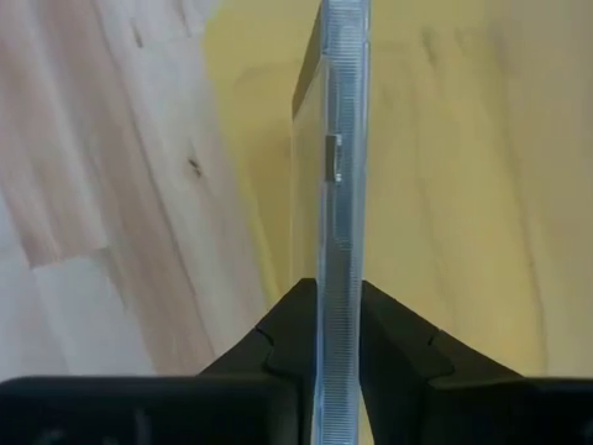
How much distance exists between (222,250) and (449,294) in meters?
0.144

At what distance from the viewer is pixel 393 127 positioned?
24.2 centimetres

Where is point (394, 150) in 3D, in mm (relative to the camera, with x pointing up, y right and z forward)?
(44, 59, 243)

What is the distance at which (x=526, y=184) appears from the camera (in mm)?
256

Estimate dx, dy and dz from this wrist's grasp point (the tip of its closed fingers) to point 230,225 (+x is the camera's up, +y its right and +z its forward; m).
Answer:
(0.017, -0.048, 0.124)

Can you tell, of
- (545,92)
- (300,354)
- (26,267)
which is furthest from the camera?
(545,92)

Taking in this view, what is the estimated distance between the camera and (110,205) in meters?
0.223

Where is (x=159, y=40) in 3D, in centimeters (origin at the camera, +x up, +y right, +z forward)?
(10.1, -7.6, 22.1)

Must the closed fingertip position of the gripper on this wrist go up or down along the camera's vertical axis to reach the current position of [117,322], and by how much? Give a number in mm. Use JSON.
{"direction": "down", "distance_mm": 38}

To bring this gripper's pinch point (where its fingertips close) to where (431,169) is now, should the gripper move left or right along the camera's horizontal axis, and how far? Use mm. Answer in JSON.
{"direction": "right", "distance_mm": 73}

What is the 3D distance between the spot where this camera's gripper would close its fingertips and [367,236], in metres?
0.139

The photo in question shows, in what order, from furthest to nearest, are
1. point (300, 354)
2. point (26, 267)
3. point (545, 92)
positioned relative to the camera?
point (545, 92) → point (26, 267) → point (300, 354)

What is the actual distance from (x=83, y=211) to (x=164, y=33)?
0.356ft

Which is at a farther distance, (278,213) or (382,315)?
(278,213)

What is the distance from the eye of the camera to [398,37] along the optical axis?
0.239m

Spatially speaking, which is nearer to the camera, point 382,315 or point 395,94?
point 382,315

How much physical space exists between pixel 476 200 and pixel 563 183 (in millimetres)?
63

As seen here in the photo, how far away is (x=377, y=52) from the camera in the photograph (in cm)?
23.8

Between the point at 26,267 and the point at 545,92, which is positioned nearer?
the point at 26,267

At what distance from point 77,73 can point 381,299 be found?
8.32 inches

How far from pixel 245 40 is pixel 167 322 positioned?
0.549 feet

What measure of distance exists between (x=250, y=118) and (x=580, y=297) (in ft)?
0.806

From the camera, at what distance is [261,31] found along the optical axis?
0.750 feet

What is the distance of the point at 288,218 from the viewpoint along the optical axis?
23.7cm

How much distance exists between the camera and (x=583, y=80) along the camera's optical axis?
25.8 cm

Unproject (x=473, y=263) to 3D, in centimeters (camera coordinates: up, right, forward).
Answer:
(-2.6, 11.3, 25.5)

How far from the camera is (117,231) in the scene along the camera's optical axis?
22.4 cm
